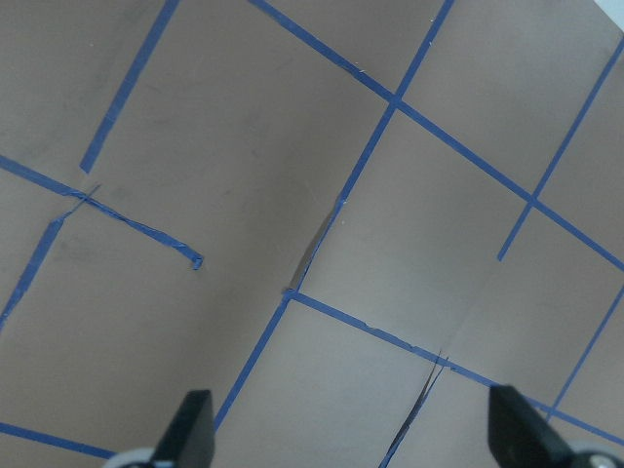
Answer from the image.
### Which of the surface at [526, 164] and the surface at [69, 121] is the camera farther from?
the surface at [526, 164]

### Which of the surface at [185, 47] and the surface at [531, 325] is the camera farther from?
the surface at [531, 325]

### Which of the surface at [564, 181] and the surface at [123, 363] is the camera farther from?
the surface at [564, 181]

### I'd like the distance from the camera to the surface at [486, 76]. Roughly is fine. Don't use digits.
fifty-one centimetres

